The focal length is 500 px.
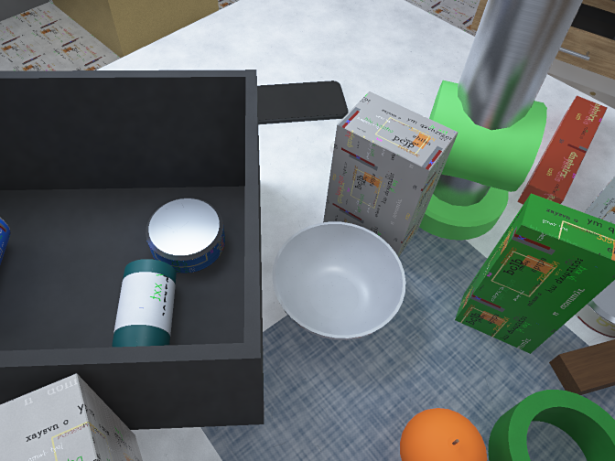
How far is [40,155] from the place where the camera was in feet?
1.822

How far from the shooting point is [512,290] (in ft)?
1.503

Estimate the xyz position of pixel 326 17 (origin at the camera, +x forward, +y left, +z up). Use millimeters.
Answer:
(856, -31, 366)

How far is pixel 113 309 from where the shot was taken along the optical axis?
1.698ft

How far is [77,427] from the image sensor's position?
295 mm

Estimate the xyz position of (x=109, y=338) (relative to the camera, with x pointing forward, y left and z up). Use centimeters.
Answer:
(49.9, 20.2, -11.1)

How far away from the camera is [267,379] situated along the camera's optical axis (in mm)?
489

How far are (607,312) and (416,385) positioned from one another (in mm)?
209

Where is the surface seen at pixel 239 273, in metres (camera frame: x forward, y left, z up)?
(0.552, 0.077, -0.048)

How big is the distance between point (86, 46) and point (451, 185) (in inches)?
69.87

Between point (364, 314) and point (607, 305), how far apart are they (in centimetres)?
24.6

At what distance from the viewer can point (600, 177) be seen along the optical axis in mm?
672

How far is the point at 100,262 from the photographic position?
21.61 inches

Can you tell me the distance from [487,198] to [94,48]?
5.775 feet

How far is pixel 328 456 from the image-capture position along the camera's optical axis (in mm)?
451

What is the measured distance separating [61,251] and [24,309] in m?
0.075

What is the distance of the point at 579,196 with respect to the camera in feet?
2.137
